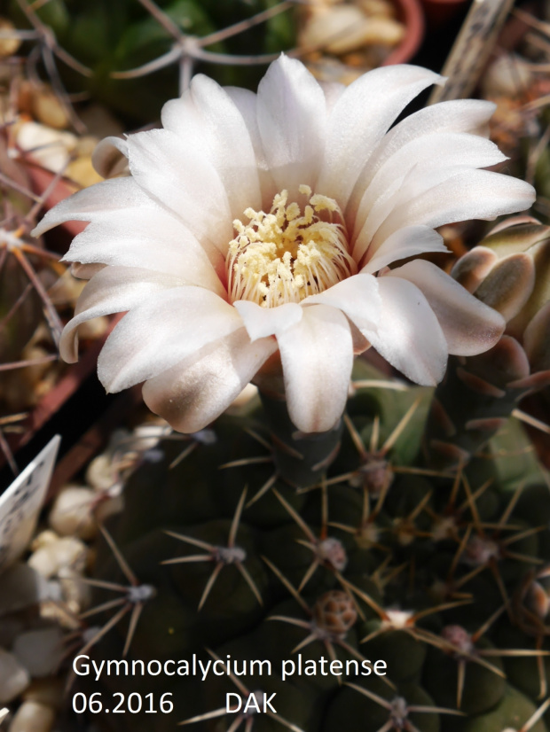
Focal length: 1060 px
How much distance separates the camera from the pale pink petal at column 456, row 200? Somewhere near 111 millimetres.
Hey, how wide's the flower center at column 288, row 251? It measures about 16 millimetres.
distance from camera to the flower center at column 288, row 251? The camera is 132 millimetres from the flower center at column 288, row 251.
